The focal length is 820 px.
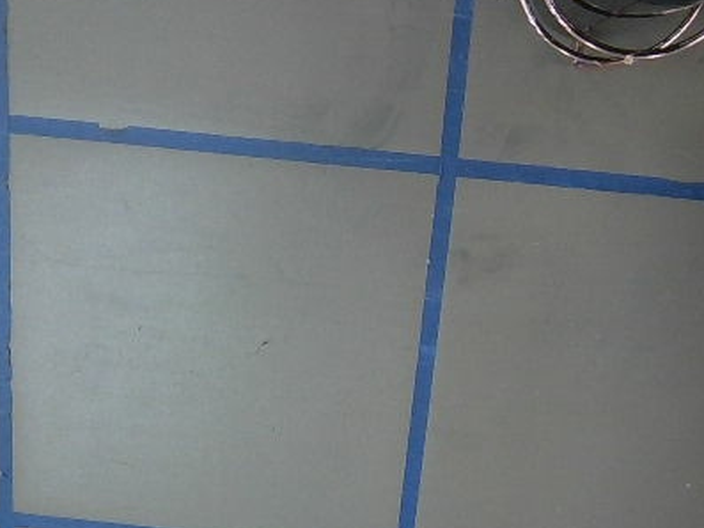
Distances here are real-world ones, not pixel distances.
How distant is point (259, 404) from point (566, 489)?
0.19m

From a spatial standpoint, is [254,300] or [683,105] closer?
[683,105]

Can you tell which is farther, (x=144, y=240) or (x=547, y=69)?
(x=144, y=240)

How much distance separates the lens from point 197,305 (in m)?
0.47

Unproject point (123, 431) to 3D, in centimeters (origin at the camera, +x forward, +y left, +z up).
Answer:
(49.4, 13.6, -10.0)

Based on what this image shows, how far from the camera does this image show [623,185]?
434 mm

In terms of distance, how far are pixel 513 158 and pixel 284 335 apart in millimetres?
162

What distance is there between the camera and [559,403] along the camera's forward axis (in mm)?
461

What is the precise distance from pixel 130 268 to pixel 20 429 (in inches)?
4.89

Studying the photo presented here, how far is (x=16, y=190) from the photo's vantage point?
0.47 m

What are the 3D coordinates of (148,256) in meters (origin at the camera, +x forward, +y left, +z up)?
(0.470, 0.114, 0.004)

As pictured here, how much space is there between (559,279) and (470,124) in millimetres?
98

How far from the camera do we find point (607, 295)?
1.464ft

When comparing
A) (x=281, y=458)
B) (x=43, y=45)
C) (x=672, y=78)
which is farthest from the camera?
(x=281, y=458)

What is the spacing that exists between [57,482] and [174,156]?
21.4 centimetres

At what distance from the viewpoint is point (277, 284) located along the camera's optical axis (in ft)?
1.53

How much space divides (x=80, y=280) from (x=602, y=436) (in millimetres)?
312

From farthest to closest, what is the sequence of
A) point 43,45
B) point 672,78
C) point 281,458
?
1. point 281,458
2. point 43,45
3. point 672,78

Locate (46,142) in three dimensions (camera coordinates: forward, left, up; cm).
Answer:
(46.3, 16.6, 6.6)

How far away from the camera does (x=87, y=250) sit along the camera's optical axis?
47.3cm

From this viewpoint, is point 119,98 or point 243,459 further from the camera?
point 243,459

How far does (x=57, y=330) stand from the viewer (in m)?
0.48

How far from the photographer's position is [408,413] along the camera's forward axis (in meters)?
0.47
